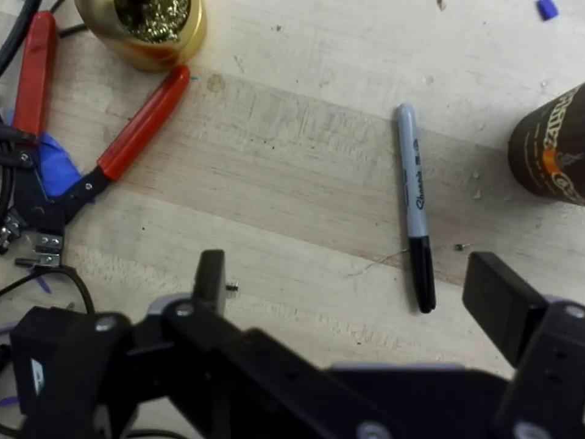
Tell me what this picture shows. A robot gripper is held over a cluttered wooden work surface with a marker, a red-handled tool, a brass-coloured pot and a brown container.
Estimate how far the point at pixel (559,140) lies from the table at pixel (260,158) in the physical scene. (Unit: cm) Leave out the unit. 16.7
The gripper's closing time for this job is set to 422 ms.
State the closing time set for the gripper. 422 ms
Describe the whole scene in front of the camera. A black gripper reaches in from the bottom over a worn, light wooden surface scattered with small bits of debris. A grey marker with a black cap lies right of centre, and a dark brown container with lettering is at the right edge. On the left are a red-handled hand tool, some cables and a brass-coloured pot filled with coiled metal shavings.
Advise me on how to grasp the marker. Close the jaws across its barrel, near the middle.
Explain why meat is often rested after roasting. Resting lets the juices settle so that less liquid runs out when the meat is cut.
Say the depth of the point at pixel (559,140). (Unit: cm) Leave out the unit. 23.0
